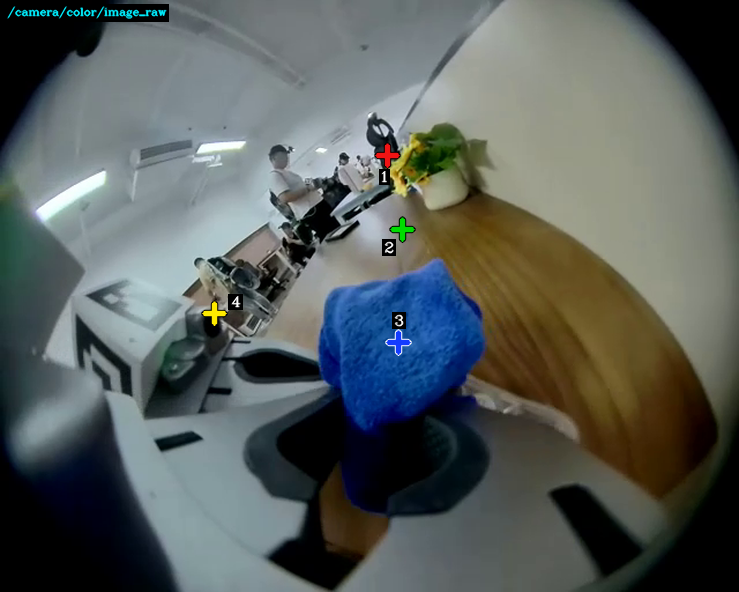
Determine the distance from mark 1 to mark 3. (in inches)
47 inches

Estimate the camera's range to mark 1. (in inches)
34 inches

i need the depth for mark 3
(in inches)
3 inches

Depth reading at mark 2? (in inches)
16 inches

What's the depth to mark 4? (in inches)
4 inches

